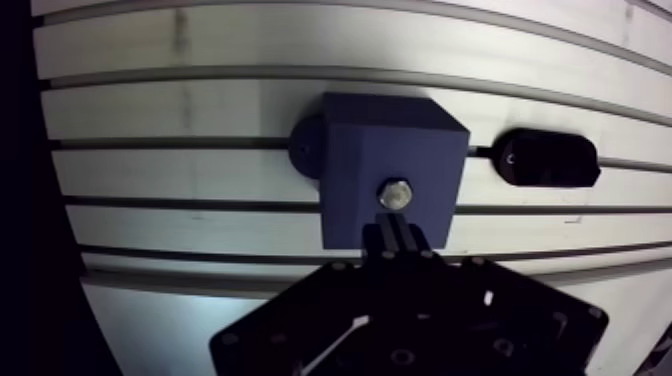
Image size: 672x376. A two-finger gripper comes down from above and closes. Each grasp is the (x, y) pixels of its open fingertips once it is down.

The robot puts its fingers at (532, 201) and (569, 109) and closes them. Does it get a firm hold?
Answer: Yes

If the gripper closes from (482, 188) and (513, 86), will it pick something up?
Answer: No

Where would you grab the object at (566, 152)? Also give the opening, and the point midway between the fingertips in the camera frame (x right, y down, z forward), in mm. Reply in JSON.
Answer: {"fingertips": [[541, 189], [556, 125]], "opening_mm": 55, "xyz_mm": [180, -27, 264]}

